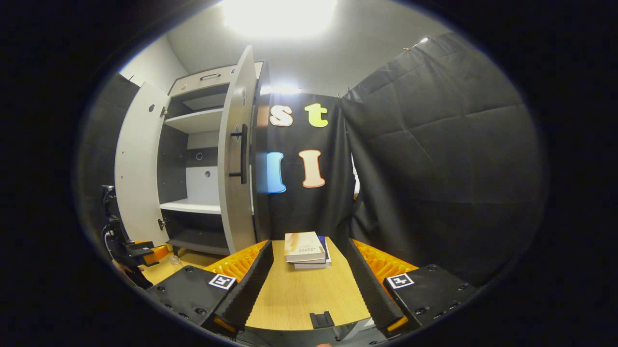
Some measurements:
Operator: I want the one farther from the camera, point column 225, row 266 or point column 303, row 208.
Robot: Point column 303, row 208 is further away.
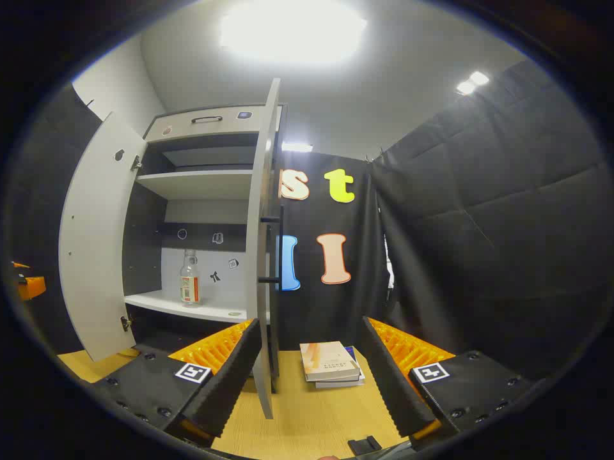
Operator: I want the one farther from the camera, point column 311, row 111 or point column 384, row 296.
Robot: Point column 311, row 111 is further away.
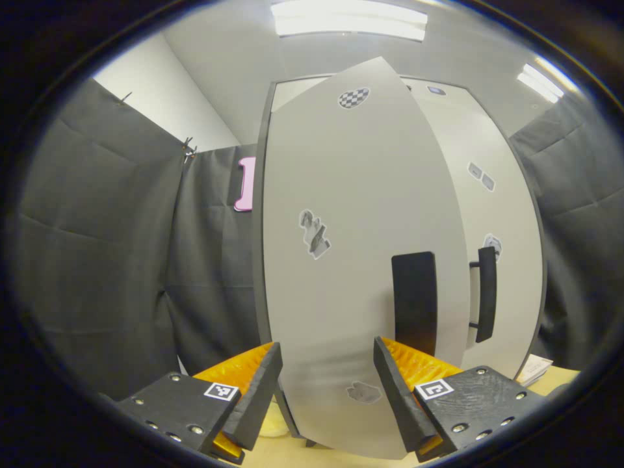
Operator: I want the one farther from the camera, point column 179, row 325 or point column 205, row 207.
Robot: Point column 205, row 207 is further away.
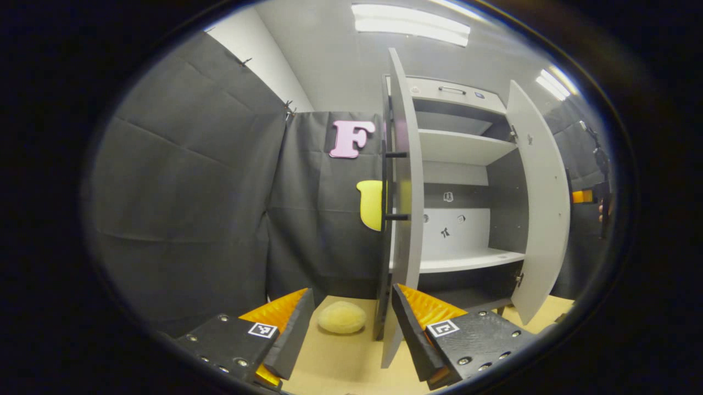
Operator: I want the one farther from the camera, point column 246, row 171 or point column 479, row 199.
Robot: Point column 246, row 171 is further away.
